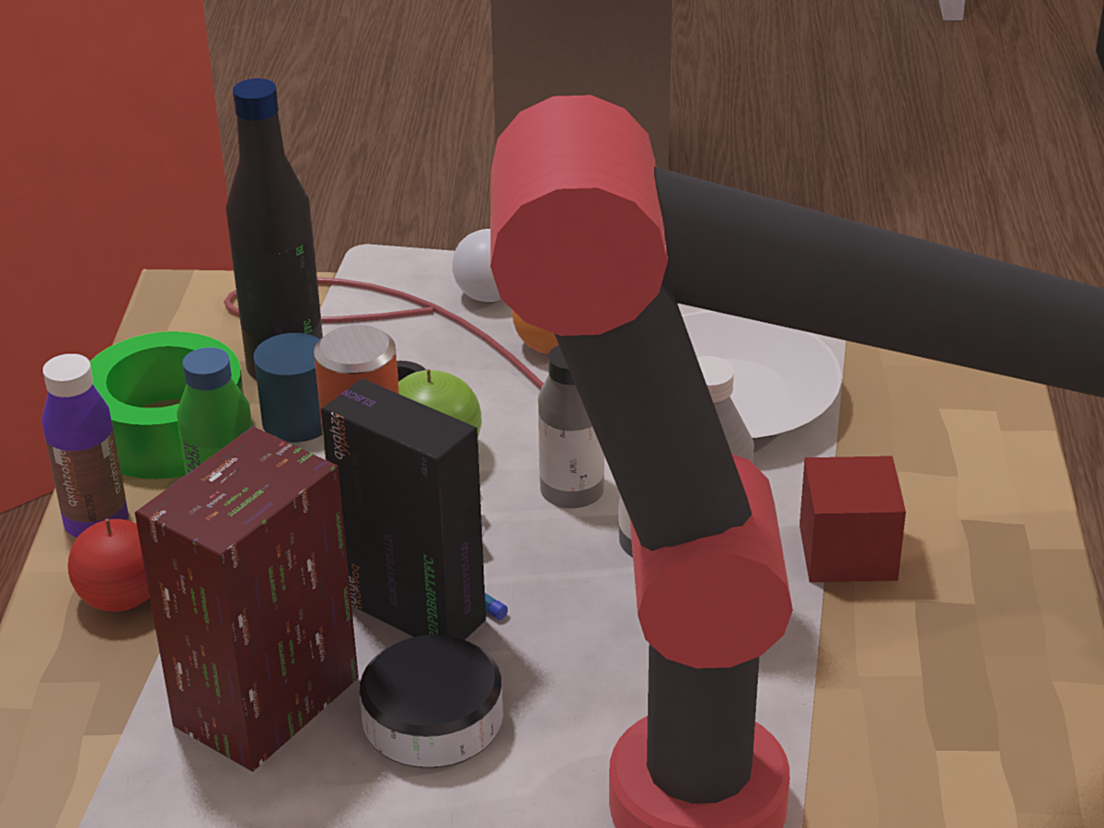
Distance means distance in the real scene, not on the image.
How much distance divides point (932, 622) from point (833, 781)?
0.16m

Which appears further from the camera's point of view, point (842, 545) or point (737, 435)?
point (842, 545)

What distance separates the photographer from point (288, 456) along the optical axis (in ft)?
3.79

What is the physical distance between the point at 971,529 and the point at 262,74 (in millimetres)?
2542

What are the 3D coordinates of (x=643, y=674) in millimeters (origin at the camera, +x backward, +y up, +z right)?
(-1250, -162, 57)

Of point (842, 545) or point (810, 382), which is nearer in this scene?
point (842, 545)

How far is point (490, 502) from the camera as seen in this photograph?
1.39 m

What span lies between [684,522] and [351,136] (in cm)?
257.0

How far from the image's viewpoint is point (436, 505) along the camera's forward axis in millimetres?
1195

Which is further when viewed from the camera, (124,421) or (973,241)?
(973,241)

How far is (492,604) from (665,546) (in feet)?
0.98

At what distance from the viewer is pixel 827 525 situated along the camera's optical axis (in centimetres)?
128.8

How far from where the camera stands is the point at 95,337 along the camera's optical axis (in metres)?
2.62

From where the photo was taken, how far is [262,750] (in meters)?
1.19

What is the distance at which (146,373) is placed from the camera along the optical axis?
1.47 meters

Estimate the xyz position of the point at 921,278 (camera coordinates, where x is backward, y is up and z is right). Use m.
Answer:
(-1.016, 0.068, 0.186)

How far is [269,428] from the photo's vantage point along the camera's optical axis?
1447 millimetres
